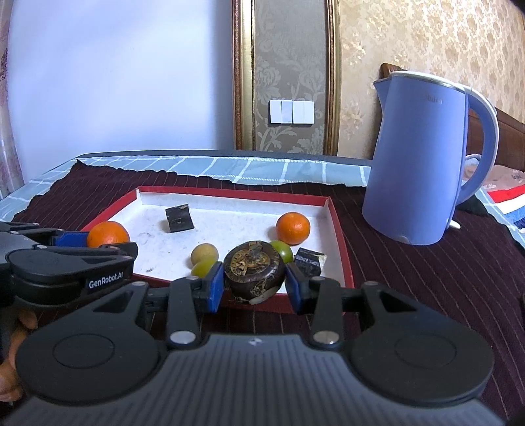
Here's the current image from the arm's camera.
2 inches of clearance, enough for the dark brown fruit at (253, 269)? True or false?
true
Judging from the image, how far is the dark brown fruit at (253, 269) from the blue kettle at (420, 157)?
approx 0.260 metres
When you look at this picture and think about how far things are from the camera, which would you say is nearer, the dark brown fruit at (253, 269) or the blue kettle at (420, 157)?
Should be the dark brown fruit.
